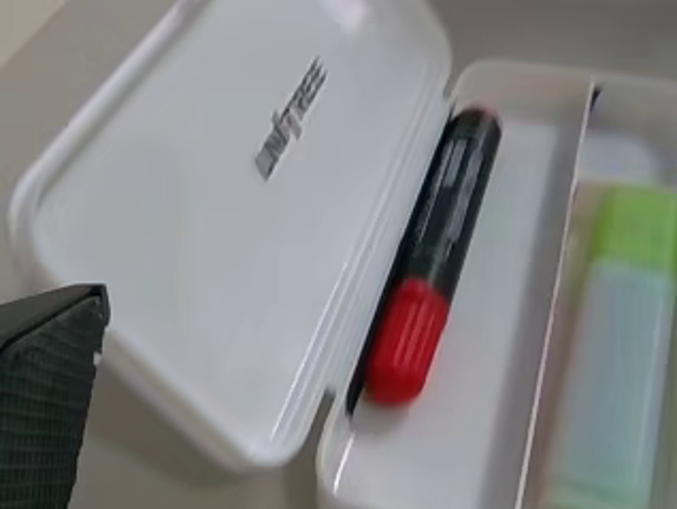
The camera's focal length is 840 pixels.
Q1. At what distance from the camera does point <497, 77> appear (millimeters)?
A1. Roughly 307 millimeters

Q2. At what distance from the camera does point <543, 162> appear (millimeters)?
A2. Roughly 287 millimeters

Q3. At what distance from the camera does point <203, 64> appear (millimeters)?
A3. Roughly 214 millimeters

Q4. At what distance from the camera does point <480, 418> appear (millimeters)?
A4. Roughly 215 millimeters

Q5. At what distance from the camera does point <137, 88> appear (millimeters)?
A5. Roughly 193 millimeters

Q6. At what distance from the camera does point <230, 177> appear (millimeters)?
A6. Roughly 212 millimeters

